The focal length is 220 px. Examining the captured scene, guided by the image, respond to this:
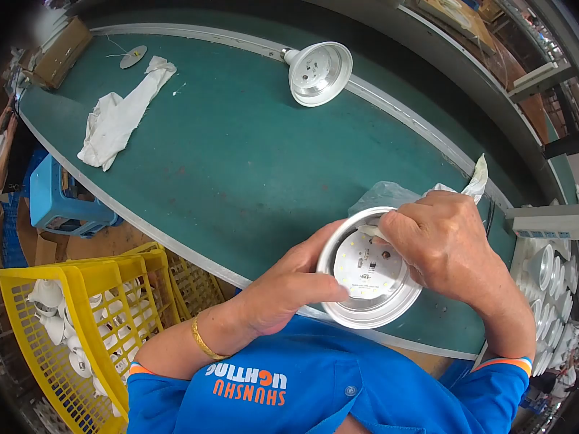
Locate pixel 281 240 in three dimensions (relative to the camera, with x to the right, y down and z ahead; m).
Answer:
(-0.012, 0.035, 0.327)

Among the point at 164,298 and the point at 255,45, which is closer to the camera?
the point at 255,45

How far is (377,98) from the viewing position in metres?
0.349

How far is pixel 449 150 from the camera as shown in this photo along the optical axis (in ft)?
1.170

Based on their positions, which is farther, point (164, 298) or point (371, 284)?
point (164, 298)

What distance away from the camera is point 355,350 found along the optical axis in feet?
0.724

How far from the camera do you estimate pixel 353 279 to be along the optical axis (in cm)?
21.5

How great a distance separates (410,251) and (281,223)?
0.214m

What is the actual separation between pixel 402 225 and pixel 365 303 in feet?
0.350

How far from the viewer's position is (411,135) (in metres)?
0.353

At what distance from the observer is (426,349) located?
334 millimetres

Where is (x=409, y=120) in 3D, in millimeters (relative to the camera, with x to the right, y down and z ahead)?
(227, -186, 351)

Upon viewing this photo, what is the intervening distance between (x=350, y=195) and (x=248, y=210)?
15.8 cm

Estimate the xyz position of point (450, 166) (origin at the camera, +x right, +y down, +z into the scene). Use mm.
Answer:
(326, -105, 357)

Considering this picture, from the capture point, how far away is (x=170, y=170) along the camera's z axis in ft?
1.047

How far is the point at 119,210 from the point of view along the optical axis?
30.8 centimetres

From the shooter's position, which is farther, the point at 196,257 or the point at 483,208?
the point at 483,208

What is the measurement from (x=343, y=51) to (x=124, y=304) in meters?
0.645

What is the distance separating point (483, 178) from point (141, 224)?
68.8 cm

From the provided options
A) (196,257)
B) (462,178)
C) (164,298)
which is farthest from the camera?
(164,298)

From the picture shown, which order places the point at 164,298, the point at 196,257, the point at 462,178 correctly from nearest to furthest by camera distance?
the point at 196,257, the point at 462,178, the point at 164,298

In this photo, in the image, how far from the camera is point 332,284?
0.522 feet

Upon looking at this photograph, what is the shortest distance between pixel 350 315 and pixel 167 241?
0.282m
